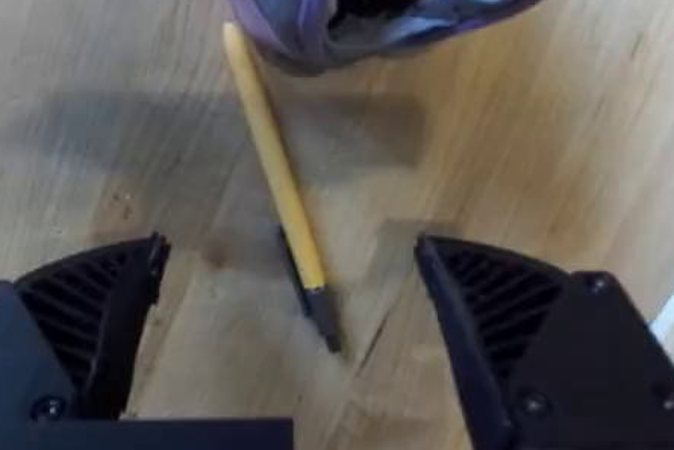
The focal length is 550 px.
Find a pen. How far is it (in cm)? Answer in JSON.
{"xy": [279, 168], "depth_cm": 22.8}
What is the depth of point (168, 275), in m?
0.234
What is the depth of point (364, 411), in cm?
26.5
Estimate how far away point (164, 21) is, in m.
0.212
